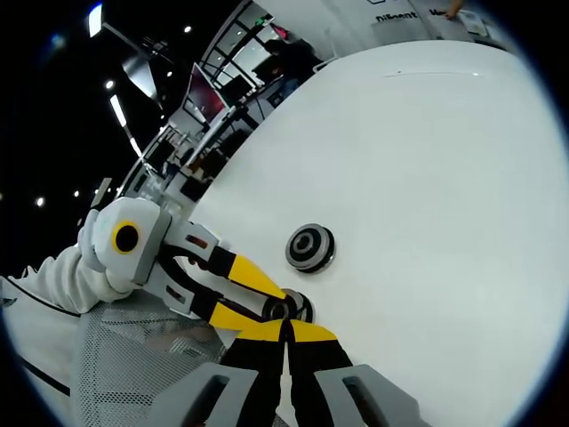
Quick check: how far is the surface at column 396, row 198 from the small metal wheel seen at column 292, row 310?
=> 128 mm
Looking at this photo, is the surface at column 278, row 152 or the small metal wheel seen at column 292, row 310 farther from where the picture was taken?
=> the surface at column 278, row 152
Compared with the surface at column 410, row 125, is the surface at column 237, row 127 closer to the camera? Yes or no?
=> no
